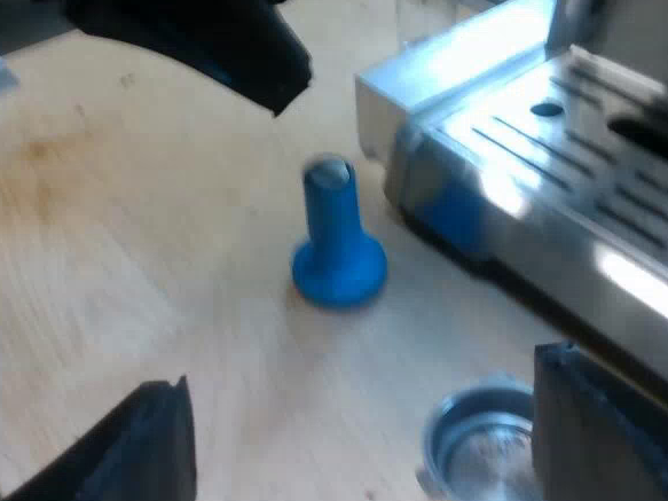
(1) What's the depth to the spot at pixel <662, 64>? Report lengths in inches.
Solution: Somewhere near 14.5 in.
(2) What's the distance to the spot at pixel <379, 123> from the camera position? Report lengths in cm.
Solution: That's 42.0 cm.
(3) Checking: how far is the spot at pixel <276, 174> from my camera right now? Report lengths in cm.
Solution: It's roughly 44.2 cm from the lens.
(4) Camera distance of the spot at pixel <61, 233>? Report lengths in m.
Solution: Roughly 0.417 m.
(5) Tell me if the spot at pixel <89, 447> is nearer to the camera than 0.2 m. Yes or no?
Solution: yes
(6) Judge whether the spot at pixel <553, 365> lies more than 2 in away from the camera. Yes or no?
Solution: yes
